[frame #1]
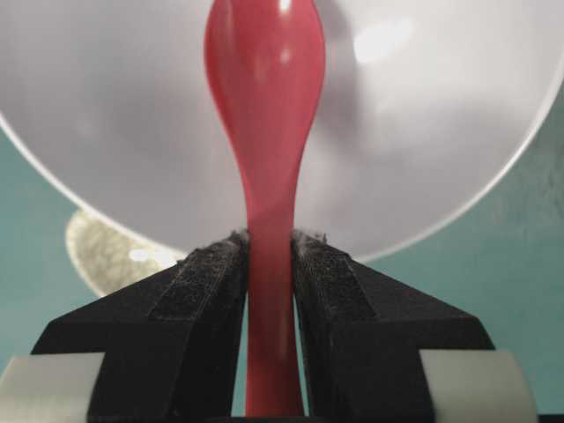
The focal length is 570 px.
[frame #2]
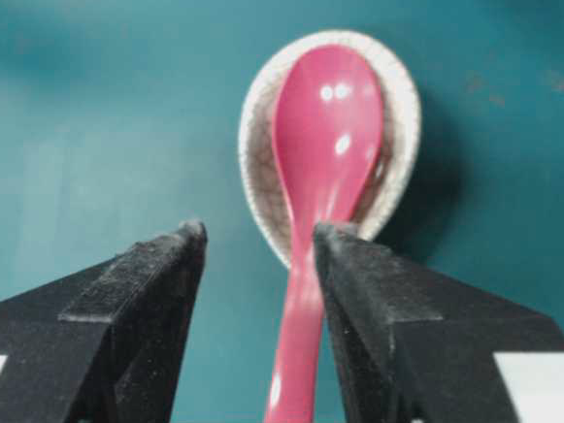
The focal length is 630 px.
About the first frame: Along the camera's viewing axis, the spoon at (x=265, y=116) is 17 centimeters out.
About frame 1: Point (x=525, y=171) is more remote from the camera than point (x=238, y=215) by 3 centimeters.
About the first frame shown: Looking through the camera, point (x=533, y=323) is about 29 centimeters away.
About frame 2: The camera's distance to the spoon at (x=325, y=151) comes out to 24 centimeters.
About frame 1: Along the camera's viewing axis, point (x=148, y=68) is 19 centimeters out.
